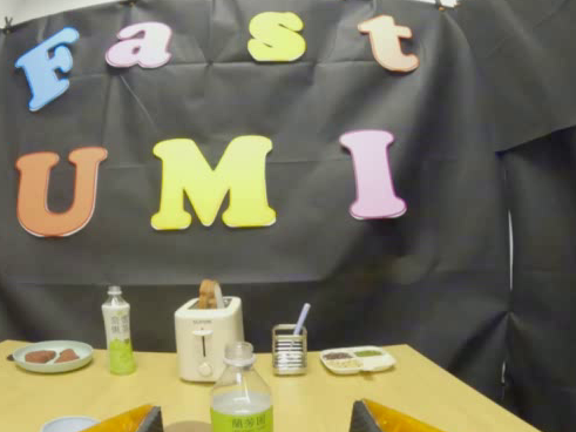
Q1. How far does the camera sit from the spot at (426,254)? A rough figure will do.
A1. The camera is 102 centimeters from the spot at (426,254).

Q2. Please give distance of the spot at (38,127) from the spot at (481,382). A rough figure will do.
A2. That's roughly 169 centimeters.

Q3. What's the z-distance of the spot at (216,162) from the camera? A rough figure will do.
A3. I'd estimate 105 centimeters.

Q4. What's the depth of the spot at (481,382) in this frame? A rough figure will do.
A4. The spot at (481,382) sits about 95 centimeters away.

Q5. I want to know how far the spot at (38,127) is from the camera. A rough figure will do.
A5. Around 101 centimeters.

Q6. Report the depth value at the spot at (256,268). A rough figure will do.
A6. It's about 99 centimeters away.

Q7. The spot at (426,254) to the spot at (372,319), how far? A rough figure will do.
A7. About 26 centimeters.

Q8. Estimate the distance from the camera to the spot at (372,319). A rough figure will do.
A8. Somewhere near 99 centimeters.

